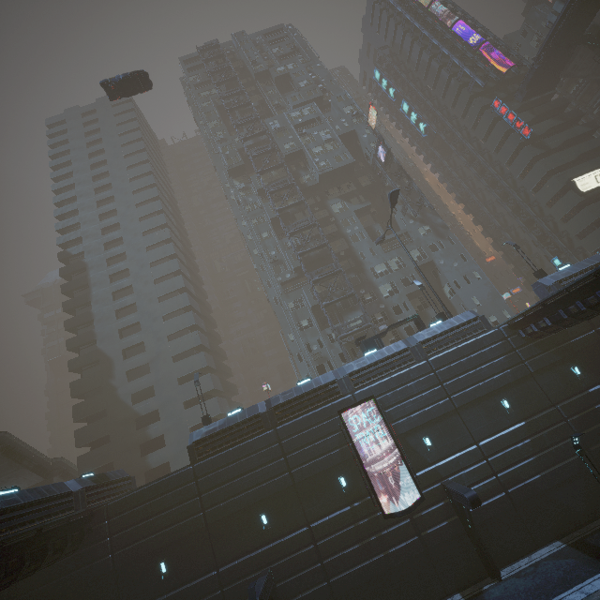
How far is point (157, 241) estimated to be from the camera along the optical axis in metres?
45.3

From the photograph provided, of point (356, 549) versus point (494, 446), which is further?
point (494, 446)

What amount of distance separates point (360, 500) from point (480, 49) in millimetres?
72168

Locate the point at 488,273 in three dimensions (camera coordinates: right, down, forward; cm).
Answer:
(4160, -588, 6606)

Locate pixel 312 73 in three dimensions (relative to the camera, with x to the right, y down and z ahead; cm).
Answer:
(245, -4377, 5800)

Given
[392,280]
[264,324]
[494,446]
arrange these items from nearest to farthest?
[494,446]
[392,280]
[264,324]

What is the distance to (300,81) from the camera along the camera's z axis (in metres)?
55.1

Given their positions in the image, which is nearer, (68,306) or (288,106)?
(68,306)

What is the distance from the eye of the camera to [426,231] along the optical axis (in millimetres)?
42562

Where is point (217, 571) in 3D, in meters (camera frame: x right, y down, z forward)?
(-5.02, 16.43, 18.16)

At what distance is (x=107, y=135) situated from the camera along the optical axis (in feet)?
182

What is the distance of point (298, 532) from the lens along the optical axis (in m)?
18.5

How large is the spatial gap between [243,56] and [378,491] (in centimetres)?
7516

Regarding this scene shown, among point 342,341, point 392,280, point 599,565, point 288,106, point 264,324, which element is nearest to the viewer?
point 599,565

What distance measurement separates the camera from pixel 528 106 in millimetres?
47938

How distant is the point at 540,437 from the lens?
19.4 meters

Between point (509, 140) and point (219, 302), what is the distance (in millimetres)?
65792

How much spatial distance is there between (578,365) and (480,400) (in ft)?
24.7

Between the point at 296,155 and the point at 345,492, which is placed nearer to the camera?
the point at 345,492

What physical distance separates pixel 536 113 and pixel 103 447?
7528 cm

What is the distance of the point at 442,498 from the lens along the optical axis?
1853 centimetres

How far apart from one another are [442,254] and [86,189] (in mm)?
57581

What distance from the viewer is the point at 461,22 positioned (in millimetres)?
51219
